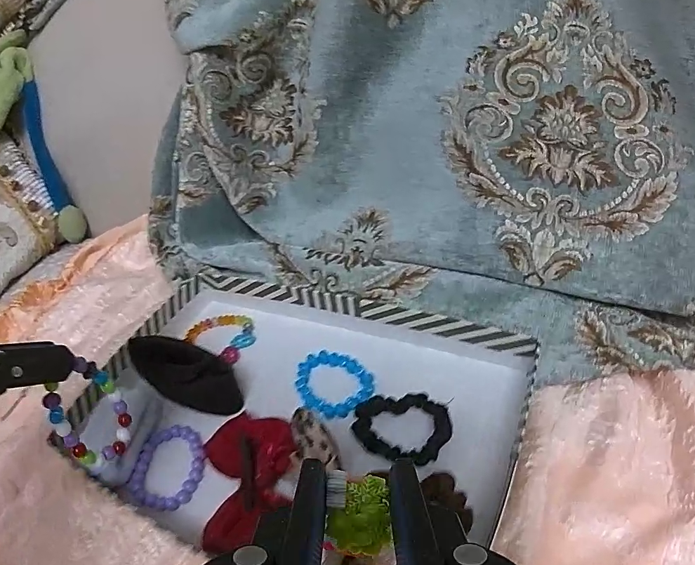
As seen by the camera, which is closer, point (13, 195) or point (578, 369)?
point (578, 369)

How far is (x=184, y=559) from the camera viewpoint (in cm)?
22.1

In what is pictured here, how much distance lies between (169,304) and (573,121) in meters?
0.401

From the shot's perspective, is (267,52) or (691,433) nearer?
(691,433)

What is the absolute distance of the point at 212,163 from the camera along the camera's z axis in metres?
0.452

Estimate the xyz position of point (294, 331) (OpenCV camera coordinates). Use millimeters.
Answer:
(-47, 44, 383)

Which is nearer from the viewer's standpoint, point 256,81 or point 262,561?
point 262,561

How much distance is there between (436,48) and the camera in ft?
1.151

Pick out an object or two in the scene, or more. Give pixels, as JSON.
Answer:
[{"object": "mixed-bead bracelet", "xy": [93, 420]}]

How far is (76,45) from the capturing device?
1.879ft

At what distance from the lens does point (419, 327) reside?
0.339 metres

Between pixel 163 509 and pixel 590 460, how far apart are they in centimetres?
30.0

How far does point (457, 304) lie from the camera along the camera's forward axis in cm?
37.2

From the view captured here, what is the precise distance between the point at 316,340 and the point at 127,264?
0.336 meters

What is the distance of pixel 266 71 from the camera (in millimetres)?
426

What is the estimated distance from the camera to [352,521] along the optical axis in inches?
4.18

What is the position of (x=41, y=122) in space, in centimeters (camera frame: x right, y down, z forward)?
(-61.4, -36.3, 68.5)

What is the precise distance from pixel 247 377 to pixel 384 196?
0.212 m
